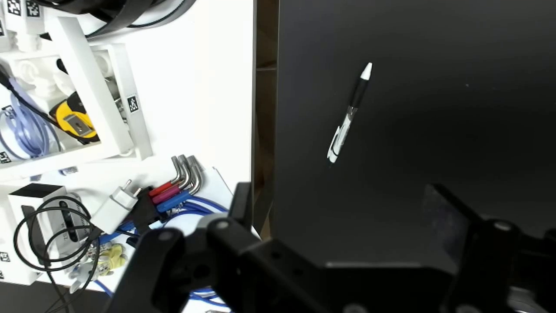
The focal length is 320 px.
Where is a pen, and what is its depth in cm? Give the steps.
Location: (340, 135)
Edges: (329, 161), (371, 63)
Size in the image = √((371 − 329)² + (161 − 63)²) = 107 px
Actual size ≈ 13.1 cm
Distance = focal length × actual size / size in the image = 320 × 13.1 / 107 = 39.2 cm
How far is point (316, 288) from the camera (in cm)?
7.7
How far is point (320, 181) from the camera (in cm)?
43.8
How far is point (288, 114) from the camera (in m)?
0.41
